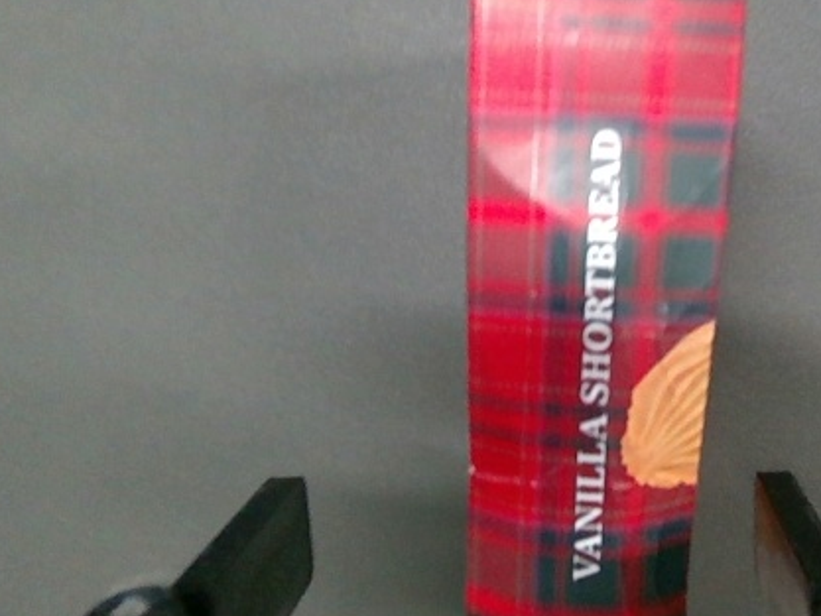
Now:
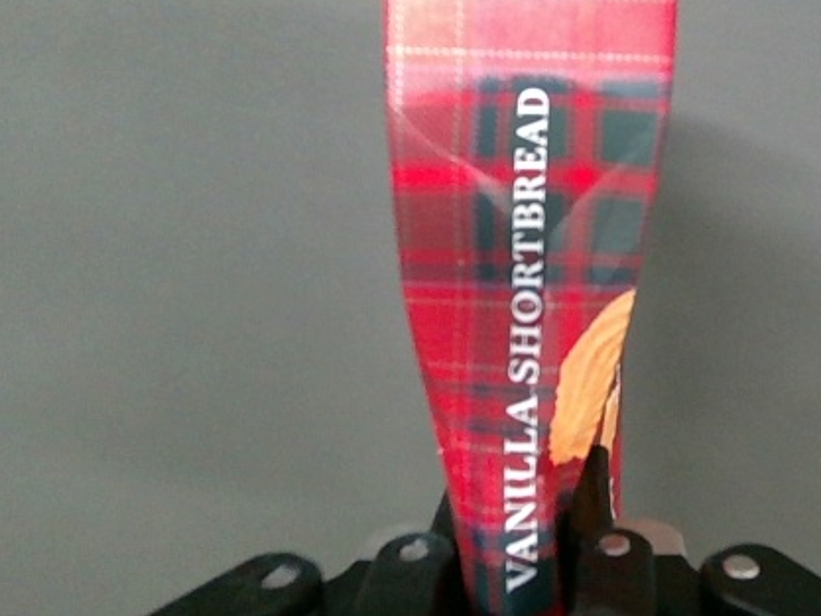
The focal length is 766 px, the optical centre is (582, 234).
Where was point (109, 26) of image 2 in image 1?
[80, 179]
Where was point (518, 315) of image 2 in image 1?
moved
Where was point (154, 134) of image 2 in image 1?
[144, 334]
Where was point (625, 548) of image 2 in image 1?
on the gripper
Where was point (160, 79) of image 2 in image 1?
[155, 252]
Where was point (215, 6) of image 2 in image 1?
[239, 140]
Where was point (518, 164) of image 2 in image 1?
moved
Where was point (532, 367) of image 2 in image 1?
moved
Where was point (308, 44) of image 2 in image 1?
[377, 184]
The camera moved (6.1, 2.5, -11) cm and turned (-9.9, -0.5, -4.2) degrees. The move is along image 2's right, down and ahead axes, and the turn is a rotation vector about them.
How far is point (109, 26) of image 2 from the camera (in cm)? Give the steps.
Match in image 1: (80, 179)
Lens distortion: small
With the camera's turn undone = (80, 179) rotated by (9.9, 0.5, 4.2) degrees = (84, 6)
Disparity in x = 84 − 109 = -25 px
Pixels from centre = 84 − 582 = -498 px
Depth = (focal length × move right − pixels from centre × move ahead) / disparity = (766 × 6.1 − (-498) × (-11)) / (-25) = (4672.6 − 5478) / (-25) = -805.4 / (-25) = 32.2 cm
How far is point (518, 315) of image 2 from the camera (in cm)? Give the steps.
Match in image 1: it moved, so can't triangulate
Estimated depth ≈ 9.9 cm
